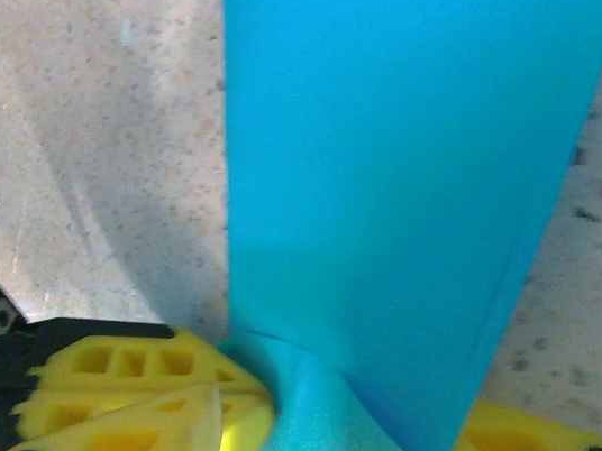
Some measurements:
1. What's the depth to pixel (2, 81), in cm? Just the number.
32.1
2. what depth is pixel (184, 305) at
Use cm. Just the number.
16.7
3. Please compare pixel (238, 112) and pixel (129, 22) and say which is nearer to the camera.
pixel (238, 112)
